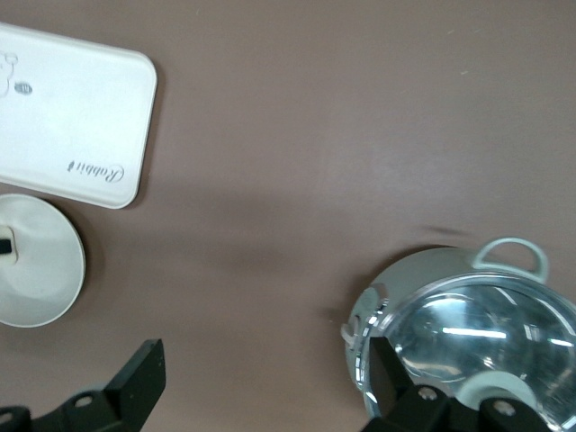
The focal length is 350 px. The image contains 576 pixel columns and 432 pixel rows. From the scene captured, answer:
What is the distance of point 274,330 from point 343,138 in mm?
290

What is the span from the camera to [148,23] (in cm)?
48.1

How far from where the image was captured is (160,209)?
0.505 metres

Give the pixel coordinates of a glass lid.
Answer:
(477,333)

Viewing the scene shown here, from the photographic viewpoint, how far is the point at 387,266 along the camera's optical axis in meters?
0.482

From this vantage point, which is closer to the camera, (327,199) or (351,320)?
(351,320)

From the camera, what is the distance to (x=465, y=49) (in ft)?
1.461

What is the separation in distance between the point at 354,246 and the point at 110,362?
16.36 inches

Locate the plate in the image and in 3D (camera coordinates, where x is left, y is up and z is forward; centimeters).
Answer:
(40,274), at (38.2, -8.8, 52.8)

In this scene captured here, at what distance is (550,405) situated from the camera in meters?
0.382

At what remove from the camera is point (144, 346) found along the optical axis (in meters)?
0.140

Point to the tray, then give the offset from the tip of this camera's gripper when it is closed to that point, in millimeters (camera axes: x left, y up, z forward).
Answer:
(72, 118), offset (306, 204, 338)

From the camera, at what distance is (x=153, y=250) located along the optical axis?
1.680 ft

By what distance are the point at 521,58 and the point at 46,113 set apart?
0.657 metres

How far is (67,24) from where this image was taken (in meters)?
0.492

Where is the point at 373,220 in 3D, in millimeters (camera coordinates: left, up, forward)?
(-115, -4, 477)

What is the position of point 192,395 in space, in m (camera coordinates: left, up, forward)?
(0.150, -0.272, 0.528)

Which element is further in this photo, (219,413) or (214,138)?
(219,413)

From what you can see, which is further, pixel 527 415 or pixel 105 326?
pixel 105 326

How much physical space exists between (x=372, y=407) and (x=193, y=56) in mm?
494
